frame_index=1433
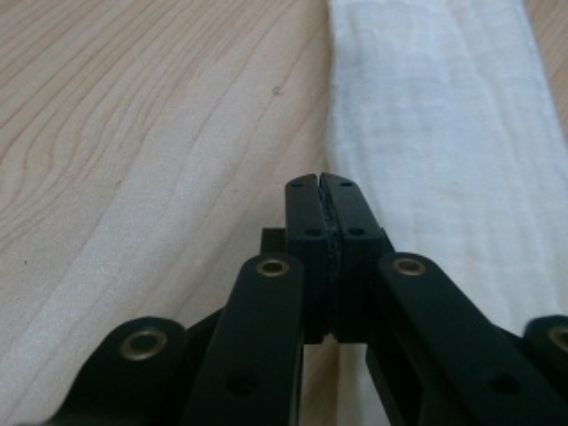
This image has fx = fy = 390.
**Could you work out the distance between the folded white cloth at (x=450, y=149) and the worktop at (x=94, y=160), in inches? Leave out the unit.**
4.3

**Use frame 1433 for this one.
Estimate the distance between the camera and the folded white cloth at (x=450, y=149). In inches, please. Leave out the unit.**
4.3

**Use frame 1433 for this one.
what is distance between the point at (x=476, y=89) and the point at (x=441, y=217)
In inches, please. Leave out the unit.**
2.1

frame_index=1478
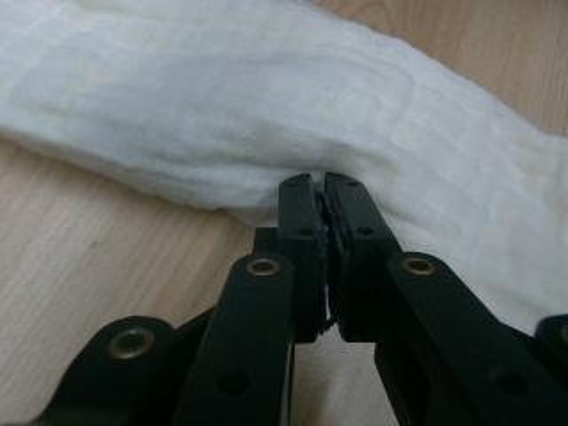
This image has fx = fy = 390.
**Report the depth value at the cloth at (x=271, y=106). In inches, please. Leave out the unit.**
3.7

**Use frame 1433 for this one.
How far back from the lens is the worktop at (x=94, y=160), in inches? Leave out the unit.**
4.9

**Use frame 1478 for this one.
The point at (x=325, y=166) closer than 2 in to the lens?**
no

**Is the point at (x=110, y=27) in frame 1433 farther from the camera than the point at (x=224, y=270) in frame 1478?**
yes

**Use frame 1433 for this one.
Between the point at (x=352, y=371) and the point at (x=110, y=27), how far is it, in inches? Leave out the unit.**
5.7

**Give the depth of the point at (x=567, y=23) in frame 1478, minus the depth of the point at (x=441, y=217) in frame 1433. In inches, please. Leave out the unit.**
2.5

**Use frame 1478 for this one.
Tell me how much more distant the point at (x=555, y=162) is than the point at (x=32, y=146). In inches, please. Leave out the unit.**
1.0

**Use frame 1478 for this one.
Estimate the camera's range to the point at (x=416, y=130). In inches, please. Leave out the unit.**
4.2

